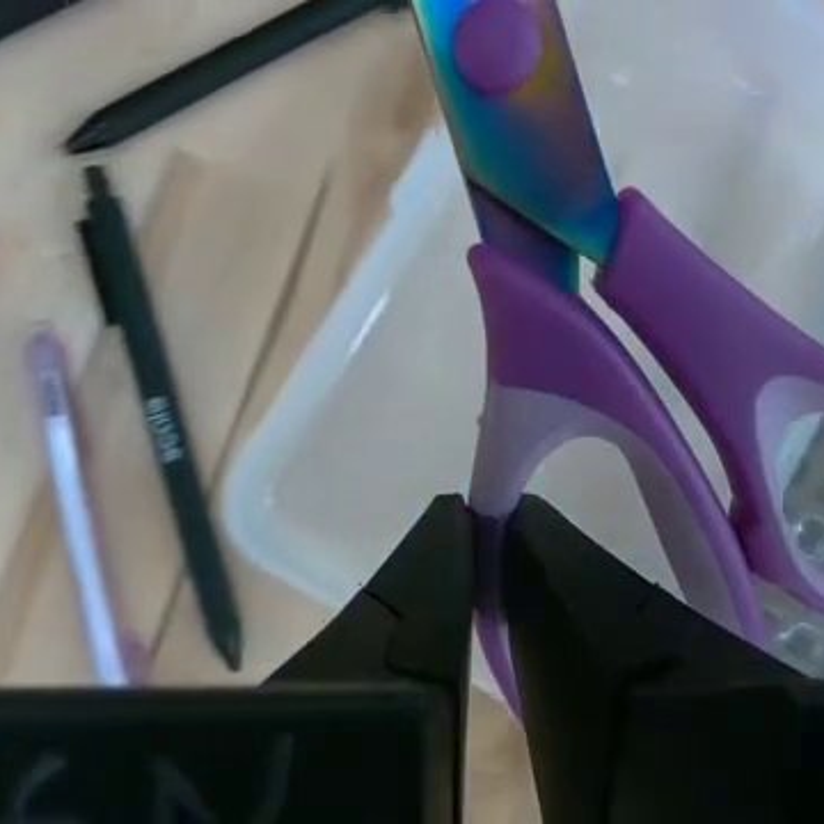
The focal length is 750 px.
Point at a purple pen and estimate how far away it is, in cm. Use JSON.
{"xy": [78, 527], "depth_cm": 20.0}
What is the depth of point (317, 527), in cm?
21.9
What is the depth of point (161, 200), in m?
0.212
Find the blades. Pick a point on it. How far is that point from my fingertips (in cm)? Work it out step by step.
Where the fingertips would meet: pixel (506, 538), depth ≈ 10.9 cm
Blades: pixel (518, 92), depth ≈ 8.3 cm
Forward = object depth − fingertip depth = 8.3 − 10.9 = -2.6 cm
Right of the fingertips ≈ -0.1 cm
Down from the fingertips ≈ -5.4 cm
Total distance = √(forward² + right² + down²) = √((-2.6)² + (-0.1)² + (-5.4)²) = 6.0 cm
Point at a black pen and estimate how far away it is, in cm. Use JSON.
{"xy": [172, 454], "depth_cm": 20.5}
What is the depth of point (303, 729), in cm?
3.5
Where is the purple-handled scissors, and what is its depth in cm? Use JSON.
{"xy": [664, 344], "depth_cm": 9.2}
